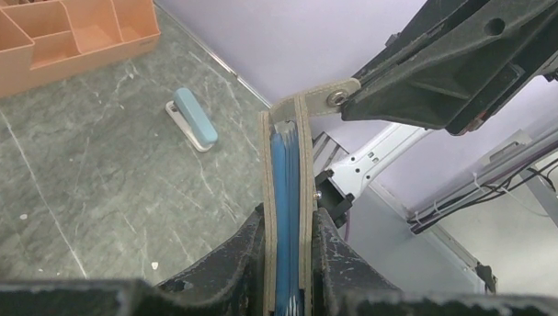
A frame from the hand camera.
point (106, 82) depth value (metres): 0.659
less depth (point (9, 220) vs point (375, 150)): point (9, 220)
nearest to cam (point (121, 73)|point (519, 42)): point (519, 42)
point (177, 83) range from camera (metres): 0.745
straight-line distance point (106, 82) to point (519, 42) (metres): 0.620
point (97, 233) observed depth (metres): 0.517
